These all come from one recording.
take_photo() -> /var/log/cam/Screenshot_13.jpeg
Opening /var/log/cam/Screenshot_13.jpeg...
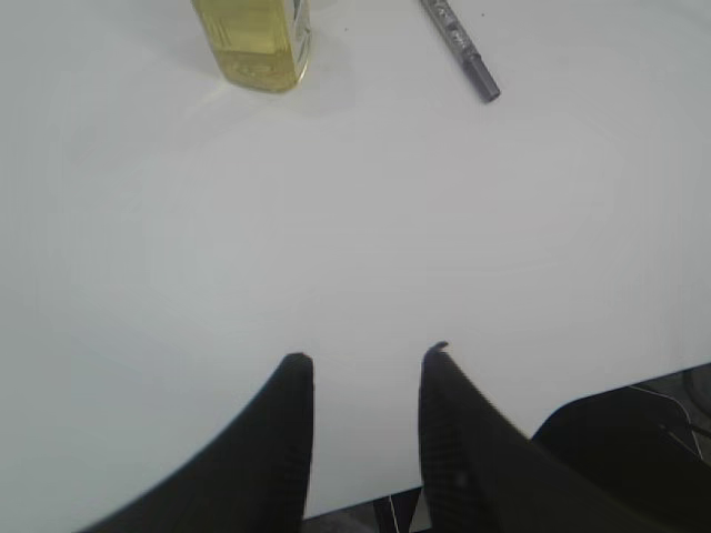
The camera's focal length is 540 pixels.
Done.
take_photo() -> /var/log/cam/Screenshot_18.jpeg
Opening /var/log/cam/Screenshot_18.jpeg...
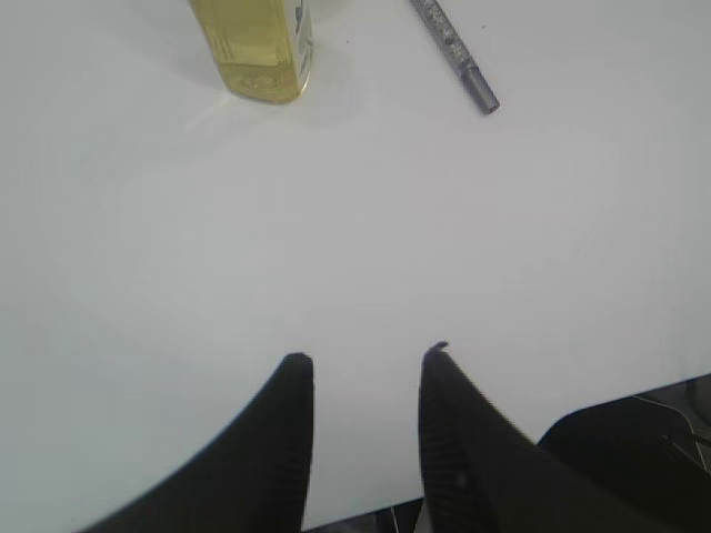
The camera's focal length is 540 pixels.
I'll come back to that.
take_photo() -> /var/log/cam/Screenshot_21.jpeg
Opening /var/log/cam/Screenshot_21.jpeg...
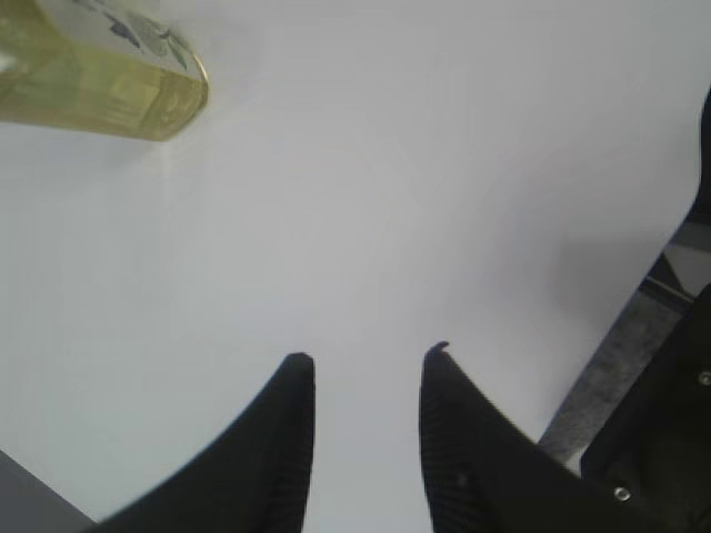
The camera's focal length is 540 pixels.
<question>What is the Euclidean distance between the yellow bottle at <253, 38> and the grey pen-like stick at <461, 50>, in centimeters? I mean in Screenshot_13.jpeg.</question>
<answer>about 14.7 centimeters</answer>
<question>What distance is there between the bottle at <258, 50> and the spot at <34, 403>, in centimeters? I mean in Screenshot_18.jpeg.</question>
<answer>about 25.6 centimeters</answer>
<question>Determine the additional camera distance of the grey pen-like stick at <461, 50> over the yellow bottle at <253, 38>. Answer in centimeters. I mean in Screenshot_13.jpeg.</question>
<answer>about 5.6 centimeters</answer>
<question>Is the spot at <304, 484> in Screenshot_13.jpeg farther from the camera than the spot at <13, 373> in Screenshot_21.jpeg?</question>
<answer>nope</answer>
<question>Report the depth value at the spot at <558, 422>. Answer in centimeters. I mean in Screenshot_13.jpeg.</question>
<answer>about 34.4 centimeters</answer>
